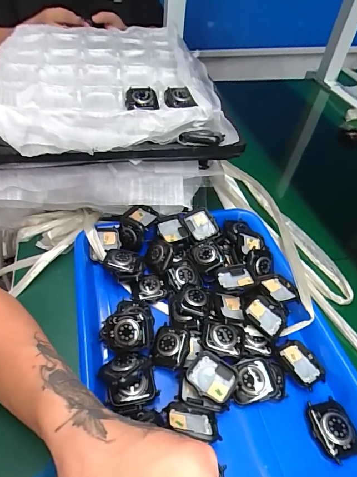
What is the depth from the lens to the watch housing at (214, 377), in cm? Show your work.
Opposite edges: (191, 362), (232, 393)
Real size across the view: about 4.8 cm
Size in pixels = sqrt((232 - 191)^2 + (393 - 362)^2) = 51 px
Focal length: about 330 px
Distance from the camera = focal length * real size / size in pixels = 330 * 4.8 / 51 = 31.1 cm
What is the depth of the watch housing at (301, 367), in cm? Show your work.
Opposite edges: (284, 343), (315, 383)
Real size across the view: about 5.0 cm
Size in pixels = sqrt((315 - 284)^2 + (383 - 343)^2) = 51 px
Distance from the camera = focal length * real size / size in pixels = 330 * 5.0 / 51 = 32.4 cm
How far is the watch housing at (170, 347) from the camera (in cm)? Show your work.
Opposite edges: (175, 327), (166, 368)
Real size across the view: about 4.2 cm
Size in pixels = sqrt((175 - 166)^2 + (368 - 327)^2) = 42 px
Distance from the camera = focal length * real size / size in pixels = 330 * 4.2 / 42 = 33.0 cm
